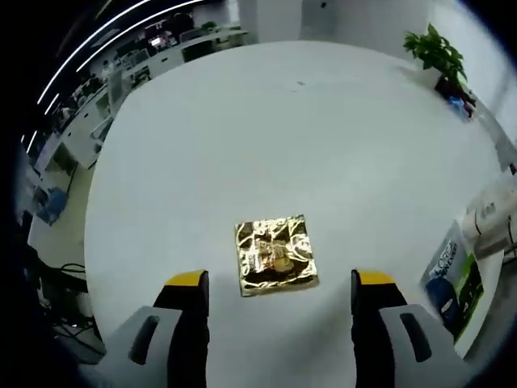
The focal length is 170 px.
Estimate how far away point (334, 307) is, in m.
0.114
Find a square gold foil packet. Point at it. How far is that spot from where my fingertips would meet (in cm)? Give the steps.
Where the fingertips would meet: pixel (272, 265), depth ≈ 12.4 cm
Square gold foil packet: pixel (275, 259), depth ≈ 13.5 cm
Forward = object depth − fingertip depth = 13.5 − 12.4 = 1.1 cm
Right of the fingertips ≈ 0.3 cm
Down from the fingertips ≈ -0.1 cm
Total distance = √(forward² + right² + down²) = √(1.1² + 0.3² + (-0.1)²) = 1.1 cm
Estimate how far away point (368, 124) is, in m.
0.221
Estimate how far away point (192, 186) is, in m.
0.172
